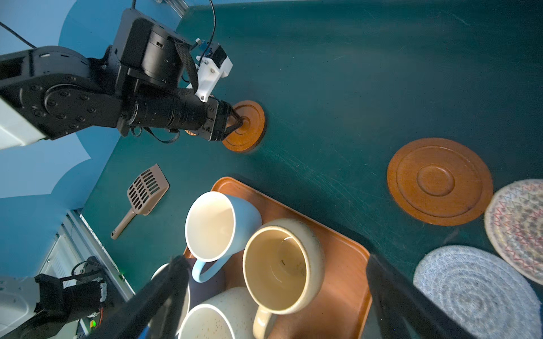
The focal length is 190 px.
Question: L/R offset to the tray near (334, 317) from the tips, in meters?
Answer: 0.086 meters right.

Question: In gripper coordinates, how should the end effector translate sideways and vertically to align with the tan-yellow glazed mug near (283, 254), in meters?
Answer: In the gripper's frame, pointing the fingers straight at the tan-yellow glazed mug near (283, 254) calls for a shift of 0.020 meters right and 0.180 meters down.

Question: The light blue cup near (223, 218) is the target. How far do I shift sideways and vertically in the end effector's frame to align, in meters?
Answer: To line the gripper up with the light blue cup near (223, 218) in its own frame, it should move 0.075 meters left and 0.129 meters down.

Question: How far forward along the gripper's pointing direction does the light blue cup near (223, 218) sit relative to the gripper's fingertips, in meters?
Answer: About 0.168 meters.

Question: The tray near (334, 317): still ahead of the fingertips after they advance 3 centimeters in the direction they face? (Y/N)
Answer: Y.

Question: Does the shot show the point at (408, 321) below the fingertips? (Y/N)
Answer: Y.

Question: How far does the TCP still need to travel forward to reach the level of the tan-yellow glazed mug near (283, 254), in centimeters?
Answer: The tan-yellow glazed mug near (283, 254) is 14.4 centimeters ahead.

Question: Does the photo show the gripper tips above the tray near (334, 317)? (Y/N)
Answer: Y.

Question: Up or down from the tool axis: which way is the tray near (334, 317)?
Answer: For pointing at the tray near (334, 317), the required vertical shift in the gripper's frame is down.

